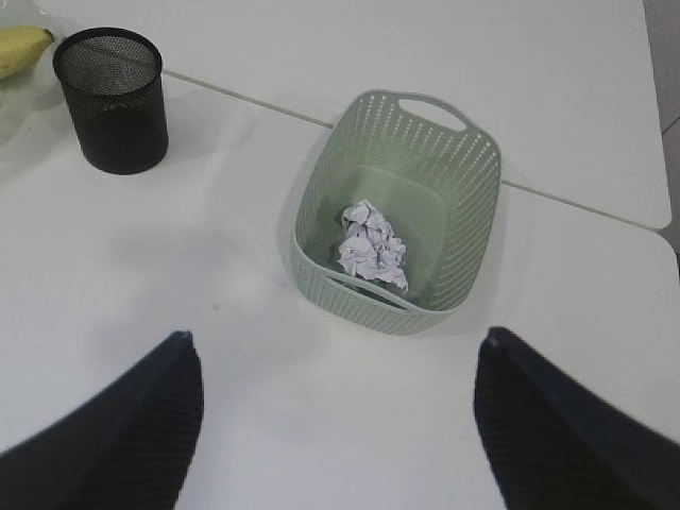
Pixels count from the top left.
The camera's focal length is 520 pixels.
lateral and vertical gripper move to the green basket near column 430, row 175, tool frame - right 10.6 centimetres and down 9.7 centimetres
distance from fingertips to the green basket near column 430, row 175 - 44.4 centimetres
